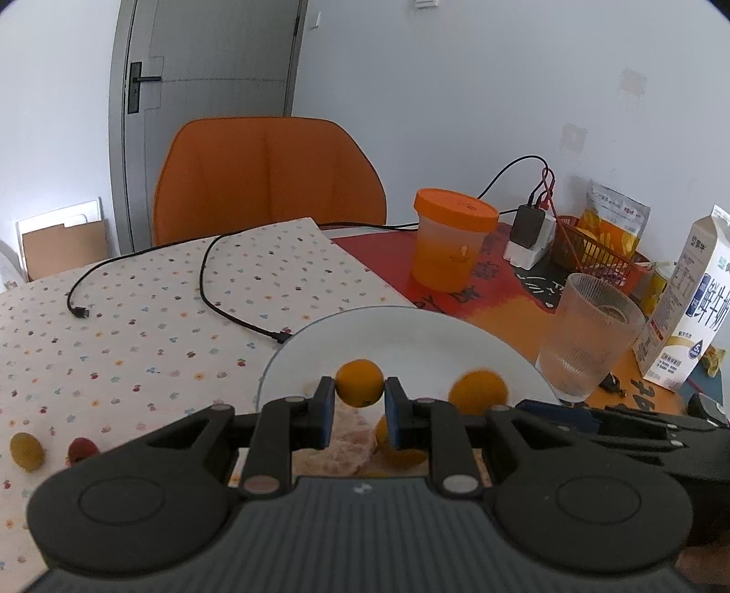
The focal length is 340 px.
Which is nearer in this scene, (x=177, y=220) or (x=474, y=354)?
(x=474, y=354)

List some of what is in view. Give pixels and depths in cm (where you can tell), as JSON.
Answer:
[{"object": "dotted cloth", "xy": [138, 320], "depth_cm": 26.2}, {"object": "black cable", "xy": [203, 287]}]

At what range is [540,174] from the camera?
64.1 centimetres

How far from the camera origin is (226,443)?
0.08 meters

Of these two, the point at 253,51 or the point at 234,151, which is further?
the point at 253,51

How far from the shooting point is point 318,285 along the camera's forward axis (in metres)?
0.36

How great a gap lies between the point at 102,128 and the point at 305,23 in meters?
1.01

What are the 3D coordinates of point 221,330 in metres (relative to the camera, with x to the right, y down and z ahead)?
(-0.120, 0.021, 0.272)

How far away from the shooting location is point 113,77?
33.07 inches

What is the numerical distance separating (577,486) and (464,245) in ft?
1.09

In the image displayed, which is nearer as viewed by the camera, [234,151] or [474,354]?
[474,354]

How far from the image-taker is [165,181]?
45.8 cm

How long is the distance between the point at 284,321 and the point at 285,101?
1.50 metres

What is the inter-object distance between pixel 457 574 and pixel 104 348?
0.30 meters

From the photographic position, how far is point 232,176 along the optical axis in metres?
0.56

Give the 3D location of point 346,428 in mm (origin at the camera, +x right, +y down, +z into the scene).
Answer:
(-9, 71, 187)

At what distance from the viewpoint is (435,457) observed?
0.07m

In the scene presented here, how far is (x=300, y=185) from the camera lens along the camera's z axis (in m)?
0.65
